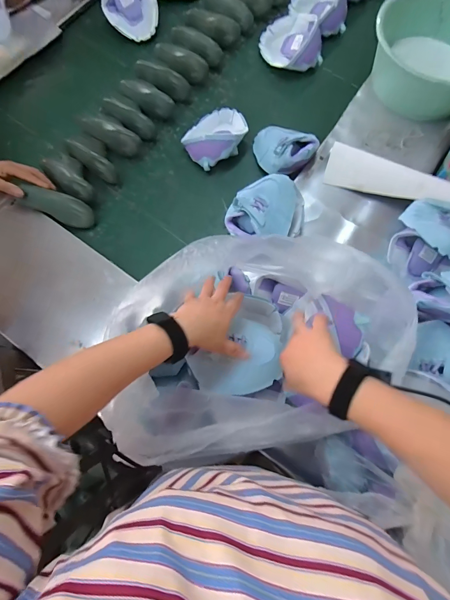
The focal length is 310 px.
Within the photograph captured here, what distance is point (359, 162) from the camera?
67.1 cm

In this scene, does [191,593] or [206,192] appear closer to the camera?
[191,593]

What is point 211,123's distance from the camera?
78.2 cm

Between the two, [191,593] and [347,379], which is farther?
[347,379]

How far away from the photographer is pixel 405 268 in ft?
2.025

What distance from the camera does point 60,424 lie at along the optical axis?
0.308 m

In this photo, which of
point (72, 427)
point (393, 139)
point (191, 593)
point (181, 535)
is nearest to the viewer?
point (191, 593)

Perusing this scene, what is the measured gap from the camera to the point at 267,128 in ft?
2.481

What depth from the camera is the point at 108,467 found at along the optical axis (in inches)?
30.24

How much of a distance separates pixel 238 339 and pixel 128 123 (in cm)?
59.6

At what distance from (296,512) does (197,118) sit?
849 millimetres

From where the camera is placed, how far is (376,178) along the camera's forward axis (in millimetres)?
672

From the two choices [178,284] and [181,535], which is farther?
[178,284]

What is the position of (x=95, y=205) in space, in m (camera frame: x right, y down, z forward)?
(-0.302, -0.220, 0.724)

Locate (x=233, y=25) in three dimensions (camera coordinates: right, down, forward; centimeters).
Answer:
(2.2, -71.7, 80.9)

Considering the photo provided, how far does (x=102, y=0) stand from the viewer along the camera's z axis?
83.1cm

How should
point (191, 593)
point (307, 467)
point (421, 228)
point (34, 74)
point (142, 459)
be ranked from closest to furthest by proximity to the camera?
point (191, 593), point (142, 459), point (307, 467), point (421, 228), point (34, 74)

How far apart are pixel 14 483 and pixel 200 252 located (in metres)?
0.327

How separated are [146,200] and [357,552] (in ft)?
2.329

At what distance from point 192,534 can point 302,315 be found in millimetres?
316

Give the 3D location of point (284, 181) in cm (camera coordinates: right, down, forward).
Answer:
(11.9, -23.8, 62.4)

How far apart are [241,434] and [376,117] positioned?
2.543ft

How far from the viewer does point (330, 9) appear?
811mm
